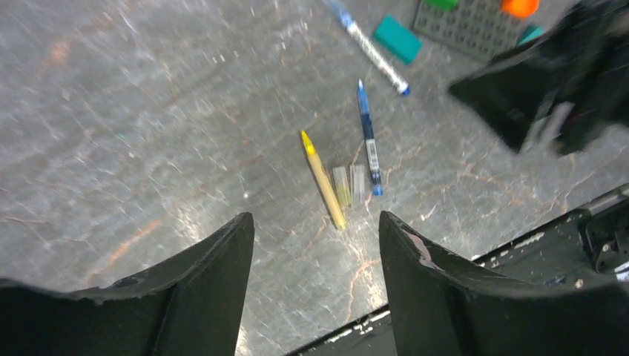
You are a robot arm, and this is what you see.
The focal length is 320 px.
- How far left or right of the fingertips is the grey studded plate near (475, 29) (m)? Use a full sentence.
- Compared with the fingertips, the grey studded plate near (475, 29) sits off to the side by 0.18 meters to the right.
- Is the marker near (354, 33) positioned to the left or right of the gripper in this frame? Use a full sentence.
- To center on the marker near (354, 33), the arm must translate right.
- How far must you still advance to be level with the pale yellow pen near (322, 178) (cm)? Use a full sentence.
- The pale yellow pen near (322, 178) lies ahead of the gripper tips, along the gripper axis, by 12 centimeters.
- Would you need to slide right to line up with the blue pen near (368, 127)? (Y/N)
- Y.
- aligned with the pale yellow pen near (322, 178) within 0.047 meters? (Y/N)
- N.
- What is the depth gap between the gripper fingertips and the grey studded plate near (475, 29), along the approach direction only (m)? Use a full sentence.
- The approach-axis offset between the TCP and the grey studded plate near (475, 29) is 0.27 meters.
